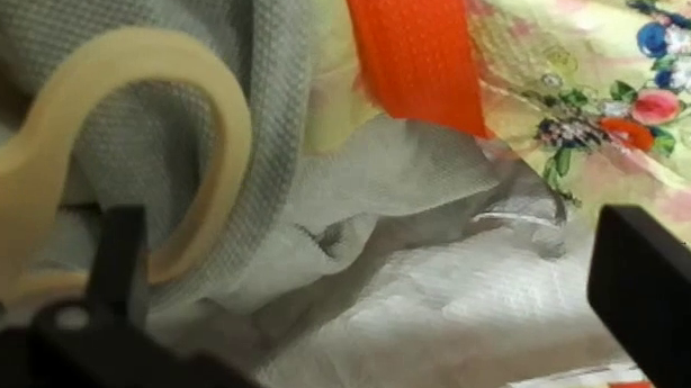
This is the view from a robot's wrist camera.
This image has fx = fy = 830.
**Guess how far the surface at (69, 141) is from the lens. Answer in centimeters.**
approximately 12.8 cm

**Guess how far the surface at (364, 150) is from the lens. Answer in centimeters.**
approximately 40.0 cm

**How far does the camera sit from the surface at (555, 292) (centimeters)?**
approximately 46.2 cm

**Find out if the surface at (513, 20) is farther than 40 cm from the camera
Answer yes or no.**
no

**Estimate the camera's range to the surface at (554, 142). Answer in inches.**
approximately 12.0 in

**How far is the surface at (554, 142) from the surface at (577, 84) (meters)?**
approximately 0.037 m

